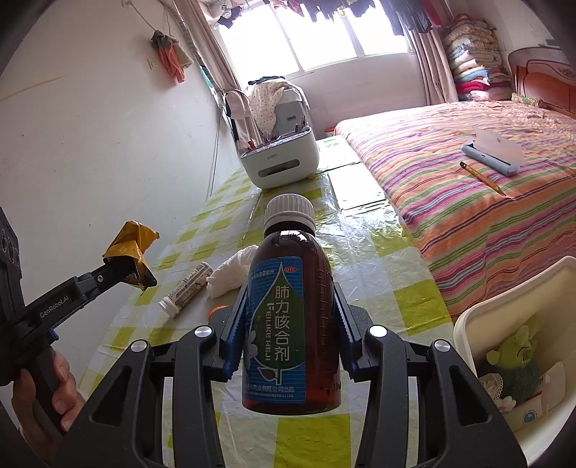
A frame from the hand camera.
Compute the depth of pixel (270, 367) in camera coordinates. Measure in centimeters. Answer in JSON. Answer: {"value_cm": 7.4}
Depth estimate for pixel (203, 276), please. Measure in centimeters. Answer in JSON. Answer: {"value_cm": 32.2}
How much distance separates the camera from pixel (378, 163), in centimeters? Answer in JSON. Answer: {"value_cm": 52.8}
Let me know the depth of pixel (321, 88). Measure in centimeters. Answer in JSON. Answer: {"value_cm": 216.6}
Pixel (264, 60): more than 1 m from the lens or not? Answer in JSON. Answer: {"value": true}
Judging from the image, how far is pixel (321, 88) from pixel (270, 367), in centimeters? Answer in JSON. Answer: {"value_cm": 277.9}
